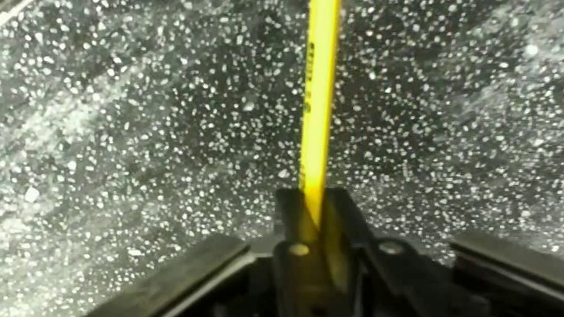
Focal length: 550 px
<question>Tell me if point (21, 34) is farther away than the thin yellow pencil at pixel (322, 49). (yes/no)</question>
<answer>yes</answer>
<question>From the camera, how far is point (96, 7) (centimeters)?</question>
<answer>17.9 centimeters</answer>
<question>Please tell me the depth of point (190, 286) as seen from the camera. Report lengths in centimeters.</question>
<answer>10.9 centimeters</answer>
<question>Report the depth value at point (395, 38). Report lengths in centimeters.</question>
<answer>21.1 centimeters</answer>
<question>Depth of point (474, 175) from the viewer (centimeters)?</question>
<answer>25.3 centimeters</answer>
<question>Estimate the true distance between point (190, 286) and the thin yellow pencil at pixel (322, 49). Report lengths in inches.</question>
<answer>2.6 inches</answer>
